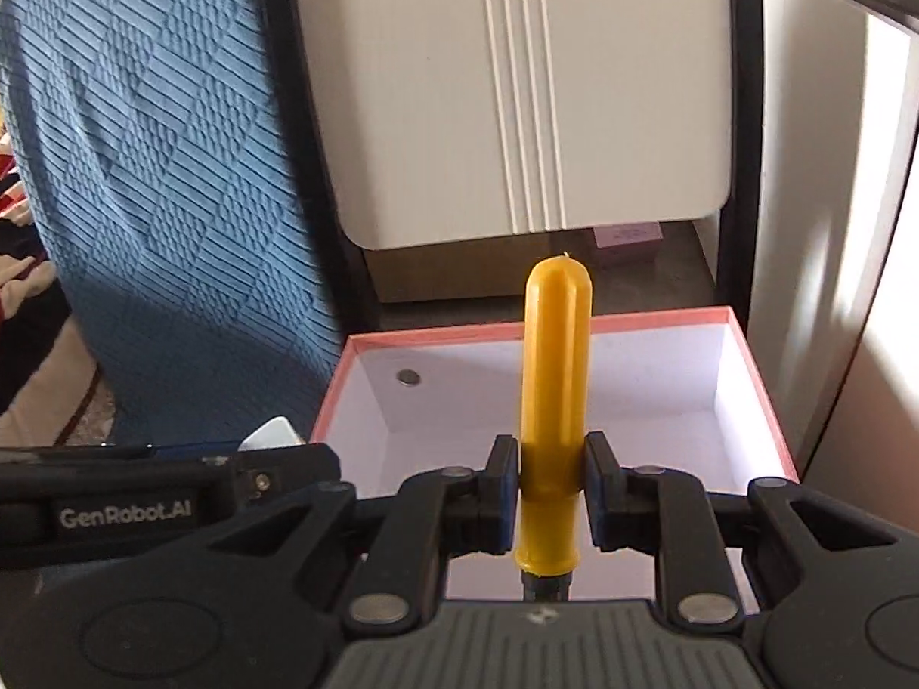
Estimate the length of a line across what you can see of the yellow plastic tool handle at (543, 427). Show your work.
Physical span ≈ 1.4 cm
Edges: (519, 426), (584, 429)
Apparent span = √((584 − 519)² + (429 − 426)²) = 65 px
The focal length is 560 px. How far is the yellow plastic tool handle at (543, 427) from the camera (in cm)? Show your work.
Distance from the camera = focal length × physical span / apparent span = 560 × 1.4 / 65 = 12.1 cm
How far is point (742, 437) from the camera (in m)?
0.391
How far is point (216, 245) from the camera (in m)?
0.421
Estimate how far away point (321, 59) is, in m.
0.338
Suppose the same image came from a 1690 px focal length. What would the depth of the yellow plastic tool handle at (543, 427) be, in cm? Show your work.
Distance from the camera = focal length × physical span / apparent span = 1690 × 1.4 / 65 = 36.4 cm
